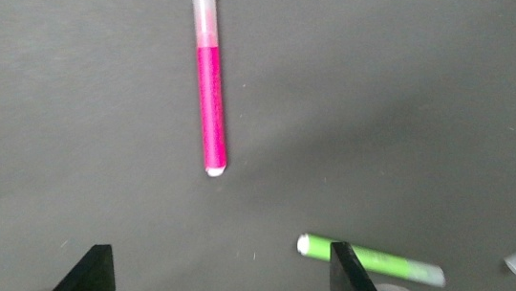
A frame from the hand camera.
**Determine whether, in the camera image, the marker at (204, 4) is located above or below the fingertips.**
In the camera image, the marker at (204, 4) is above the fingertips.

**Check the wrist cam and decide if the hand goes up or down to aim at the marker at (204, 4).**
Move up in the image.

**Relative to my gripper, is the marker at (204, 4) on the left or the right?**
Left for the marker at (204, 4).

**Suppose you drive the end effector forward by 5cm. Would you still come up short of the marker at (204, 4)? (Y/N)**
Y

